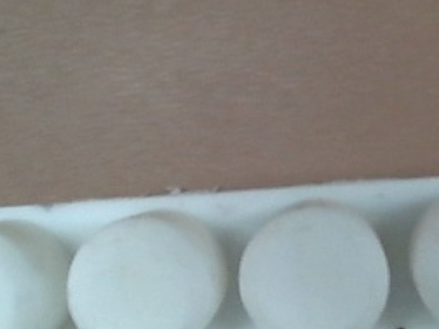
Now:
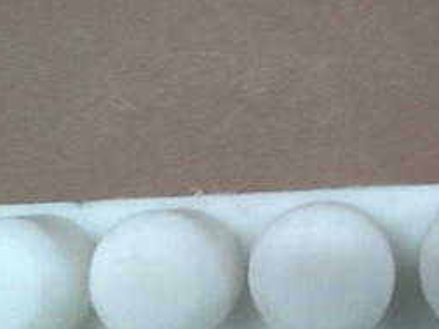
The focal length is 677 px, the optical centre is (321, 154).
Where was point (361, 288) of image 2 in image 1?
moved
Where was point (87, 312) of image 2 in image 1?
moved
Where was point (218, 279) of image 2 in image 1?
moved
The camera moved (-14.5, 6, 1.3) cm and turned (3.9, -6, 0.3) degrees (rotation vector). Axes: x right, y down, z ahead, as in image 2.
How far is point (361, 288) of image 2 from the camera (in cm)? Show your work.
Match in image 1: it moved, so can't triangulate
Depth by eye ≈ 11.1 cm
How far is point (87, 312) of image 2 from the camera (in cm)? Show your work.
Match in image 1: it moved, so can't triangulate
Depth by eye ≈ 12.7 cm
